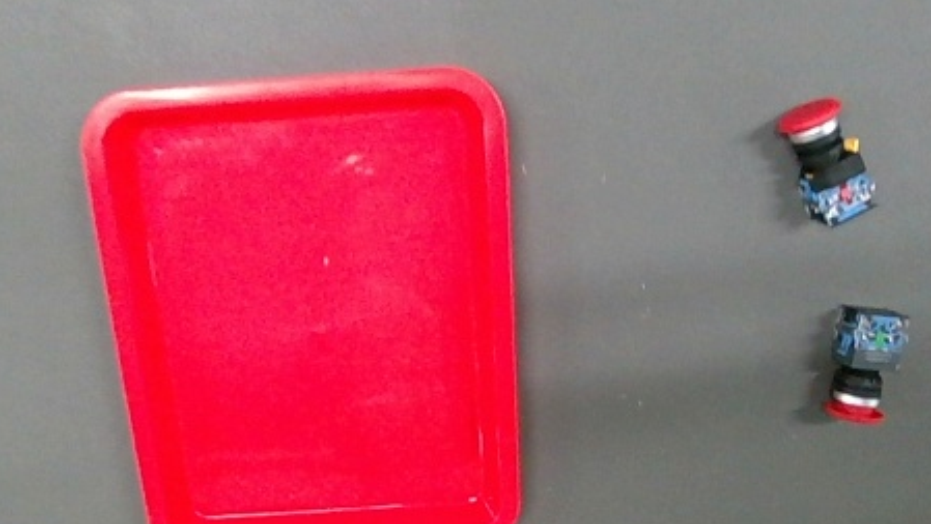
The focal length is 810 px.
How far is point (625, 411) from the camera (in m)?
0.574
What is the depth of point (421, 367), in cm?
56.3
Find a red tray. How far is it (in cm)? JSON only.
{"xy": [307, 233], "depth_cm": 53.7}
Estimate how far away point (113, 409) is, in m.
0.572
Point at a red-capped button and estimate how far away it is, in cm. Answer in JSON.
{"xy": [805, 119], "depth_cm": 50.3}
